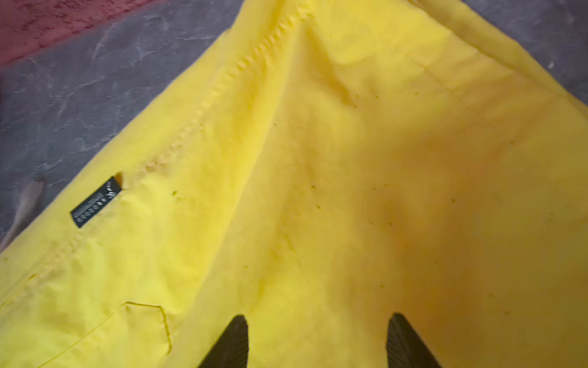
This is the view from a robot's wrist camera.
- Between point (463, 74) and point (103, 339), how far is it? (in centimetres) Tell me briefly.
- Around 26.3 cm.
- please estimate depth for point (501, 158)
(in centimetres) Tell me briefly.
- 13.5 cm from the camera.
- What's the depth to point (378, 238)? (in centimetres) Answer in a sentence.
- The depth is 15.1 cm.
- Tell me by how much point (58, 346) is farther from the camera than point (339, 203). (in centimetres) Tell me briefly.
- Estimated 5.0 cm.
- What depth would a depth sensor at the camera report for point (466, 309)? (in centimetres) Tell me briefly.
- Around 13.1 cm.
